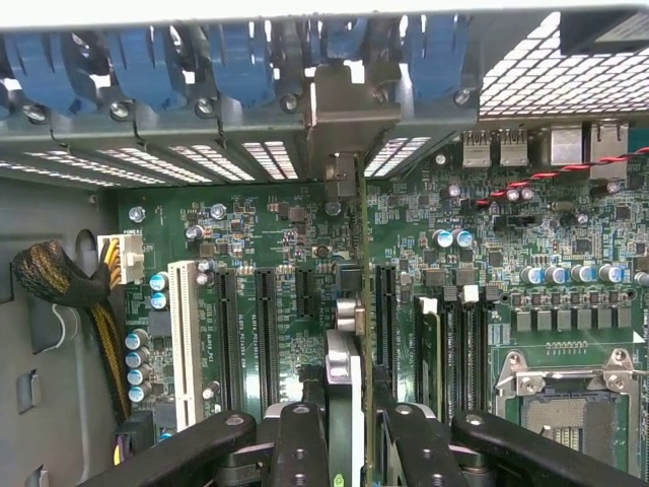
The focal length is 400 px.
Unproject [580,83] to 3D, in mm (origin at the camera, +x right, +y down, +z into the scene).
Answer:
(86, -55, 132)

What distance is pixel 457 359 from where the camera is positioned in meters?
0.207

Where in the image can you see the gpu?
(345, 349)

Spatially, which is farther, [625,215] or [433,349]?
[625,215]

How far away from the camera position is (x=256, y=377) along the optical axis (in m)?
0.208

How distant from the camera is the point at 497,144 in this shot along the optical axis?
0.191 metres

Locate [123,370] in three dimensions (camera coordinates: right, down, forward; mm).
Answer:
(-102, 62, 202)

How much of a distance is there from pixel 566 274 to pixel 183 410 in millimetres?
208

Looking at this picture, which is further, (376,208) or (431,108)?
(376,208)

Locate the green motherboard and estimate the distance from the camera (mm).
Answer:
(263, 233), 206 mm

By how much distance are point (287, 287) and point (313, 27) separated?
14.0 centimetres

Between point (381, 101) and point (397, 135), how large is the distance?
0.013 m

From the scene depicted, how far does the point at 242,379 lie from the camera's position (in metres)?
0.208

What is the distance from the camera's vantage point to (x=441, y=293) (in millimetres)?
196

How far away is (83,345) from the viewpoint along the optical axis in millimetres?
184

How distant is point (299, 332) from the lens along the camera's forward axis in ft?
0.682

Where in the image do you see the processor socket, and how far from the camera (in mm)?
(568,406), 209 mm

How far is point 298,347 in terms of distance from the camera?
0.683 ft

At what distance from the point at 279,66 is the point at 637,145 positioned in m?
0.198

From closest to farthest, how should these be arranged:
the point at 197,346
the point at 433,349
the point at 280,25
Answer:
the point at 280,25 → the point at 433,349 → the point at 197,346
